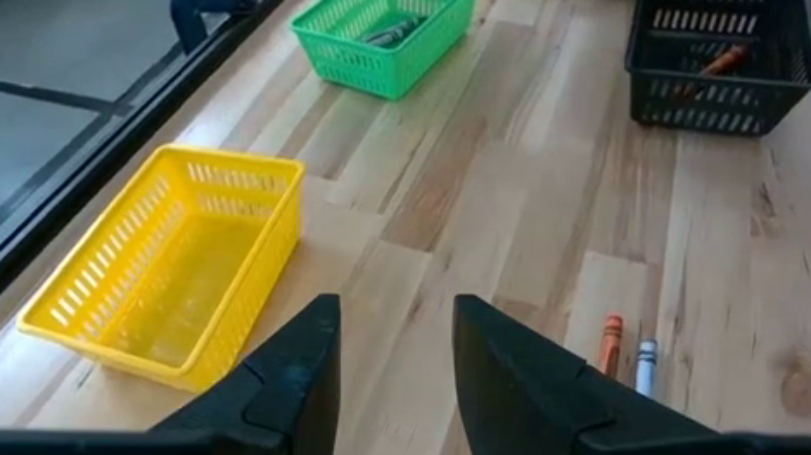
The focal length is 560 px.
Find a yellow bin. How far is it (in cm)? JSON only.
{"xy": [149, 300], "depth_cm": 36.5}
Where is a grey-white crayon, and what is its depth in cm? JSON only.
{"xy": [649, 348], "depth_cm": 28.7}
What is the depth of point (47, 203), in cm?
42.7
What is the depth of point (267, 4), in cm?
60.9
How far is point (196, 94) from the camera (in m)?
0.527
